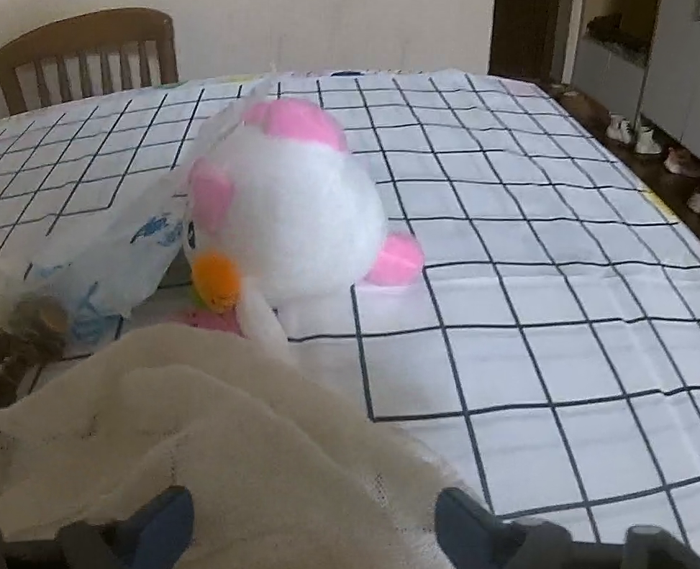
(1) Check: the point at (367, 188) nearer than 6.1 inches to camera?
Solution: no
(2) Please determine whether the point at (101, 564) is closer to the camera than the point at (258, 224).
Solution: yes
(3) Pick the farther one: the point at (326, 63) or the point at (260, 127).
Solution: the point at (326, 63)
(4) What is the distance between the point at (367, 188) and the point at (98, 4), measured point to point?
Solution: 45.2 inches
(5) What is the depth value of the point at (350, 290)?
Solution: 10.4 inches
